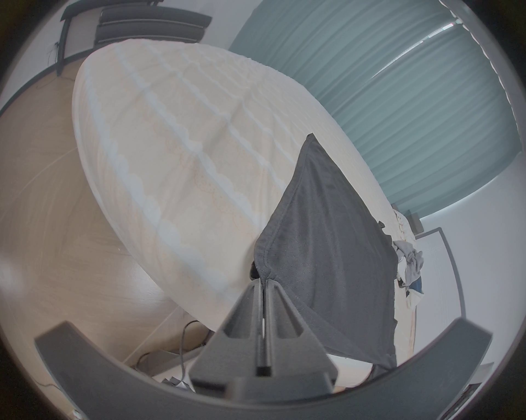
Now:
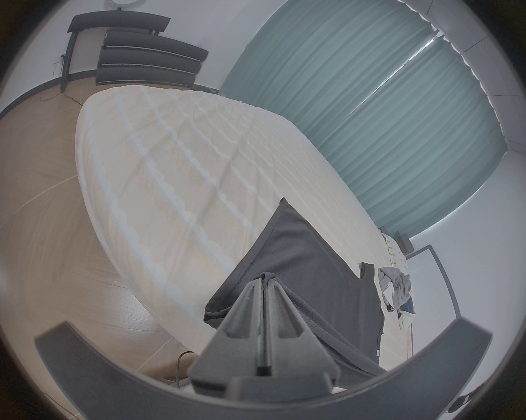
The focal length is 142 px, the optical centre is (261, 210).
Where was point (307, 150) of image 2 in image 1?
[321, 113]
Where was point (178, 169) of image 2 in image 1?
[183, 101]
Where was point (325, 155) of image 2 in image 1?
[338, 124]
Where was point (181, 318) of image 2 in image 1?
[178, 271]
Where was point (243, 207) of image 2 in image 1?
[258, 145]
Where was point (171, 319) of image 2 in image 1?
[164, 273]
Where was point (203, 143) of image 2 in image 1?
[211, 84]
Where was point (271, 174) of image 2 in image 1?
[287, 123]
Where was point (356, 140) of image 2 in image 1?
[371, 109]
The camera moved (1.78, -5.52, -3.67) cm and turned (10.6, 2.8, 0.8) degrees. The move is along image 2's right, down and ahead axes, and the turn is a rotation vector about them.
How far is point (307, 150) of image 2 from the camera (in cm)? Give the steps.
Same point in image 1: (321, 113)
Lens distortion: too large to triangulate
Estimated depth: about 88.3 cm
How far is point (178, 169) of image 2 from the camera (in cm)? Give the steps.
Same point in image 1: (183, 101)
Lens distortion: too large to triangulate
Estimated depth: about 21.5 cm
